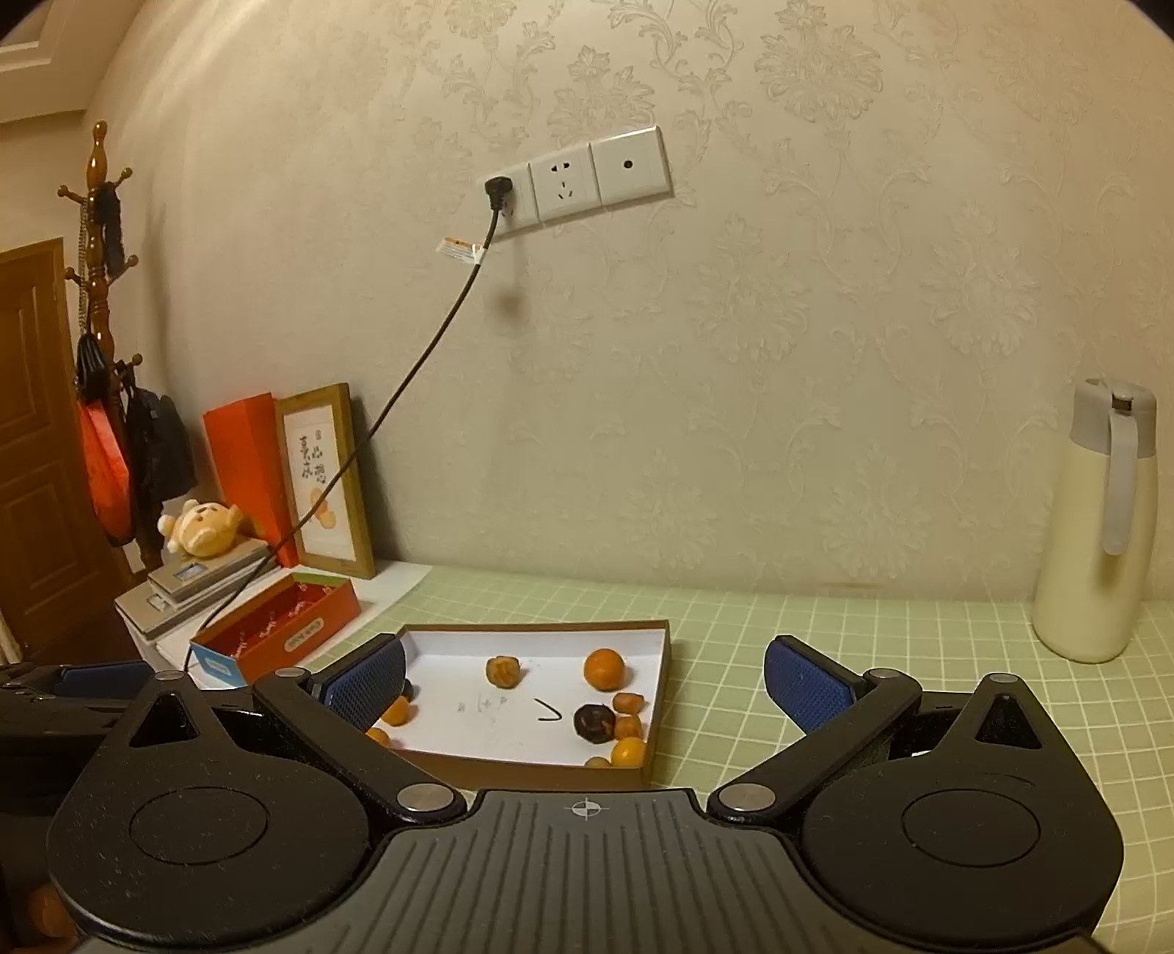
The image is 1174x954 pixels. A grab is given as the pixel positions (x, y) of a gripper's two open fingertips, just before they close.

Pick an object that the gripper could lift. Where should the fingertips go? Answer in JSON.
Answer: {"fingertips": [[580, 677], [632, 675]]}

